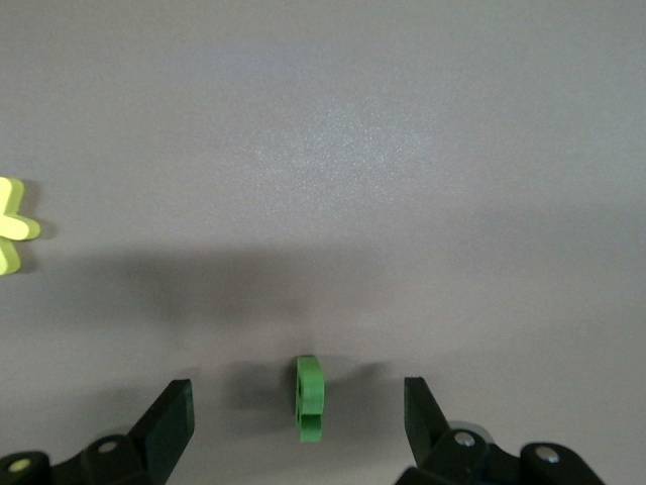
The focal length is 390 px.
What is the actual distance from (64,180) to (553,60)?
199 millimetres

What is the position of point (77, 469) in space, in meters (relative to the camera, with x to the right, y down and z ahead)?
(-0.066, 0.060, 0.103)

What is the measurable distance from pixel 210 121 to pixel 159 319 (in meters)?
0.077

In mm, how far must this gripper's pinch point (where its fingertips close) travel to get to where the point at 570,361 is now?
121

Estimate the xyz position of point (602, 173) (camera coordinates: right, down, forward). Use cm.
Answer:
(12.0, -3.1, 16.8)

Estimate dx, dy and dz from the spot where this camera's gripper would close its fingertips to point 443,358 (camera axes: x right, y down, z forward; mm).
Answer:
(60, -12, 0)

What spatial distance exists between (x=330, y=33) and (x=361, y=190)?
0.200ft

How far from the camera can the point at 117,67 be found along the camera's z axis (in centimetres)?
14.0

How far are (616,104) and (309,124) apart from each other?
0.438ft

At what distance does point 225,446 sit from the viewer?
15.4 cm

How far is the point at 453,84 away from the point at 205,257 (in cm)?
12.0

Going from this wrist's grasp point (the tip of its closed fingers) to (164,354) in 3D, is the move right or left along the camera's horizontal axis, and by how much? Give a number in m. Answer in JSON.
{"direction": "left", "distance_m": 0.051}

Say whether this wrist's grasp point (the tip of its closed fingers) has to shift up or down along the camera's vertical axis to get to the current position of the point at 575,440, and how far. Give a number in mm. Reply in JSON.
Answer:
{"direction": "down", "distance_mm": 29}

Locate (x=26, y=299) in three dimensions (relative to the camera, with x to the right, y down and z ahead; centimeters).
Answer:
(-10.9, 2.0, 14.1)

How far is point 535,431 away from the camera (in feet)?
0.565

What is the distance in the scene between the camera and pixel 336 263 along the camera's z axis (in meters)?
0.155

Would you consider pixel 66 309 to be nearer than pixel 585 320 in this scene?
Yes

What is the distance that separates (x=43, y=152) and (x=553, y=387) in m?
0.227

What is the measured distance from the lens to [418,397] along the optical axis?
13.1 centimetres

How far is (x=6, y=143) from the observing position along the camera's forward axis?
0.137m

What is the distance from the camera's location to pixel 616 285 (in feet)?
0.566

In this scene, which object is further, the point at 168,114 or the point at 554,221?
the point at 554,221

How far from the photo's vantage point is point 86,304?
0.144 meters

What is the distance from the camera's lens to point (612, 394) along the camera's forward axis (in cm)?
17.6

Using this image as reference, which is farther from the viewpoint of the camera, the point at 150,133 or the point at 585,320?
the point at 585,320
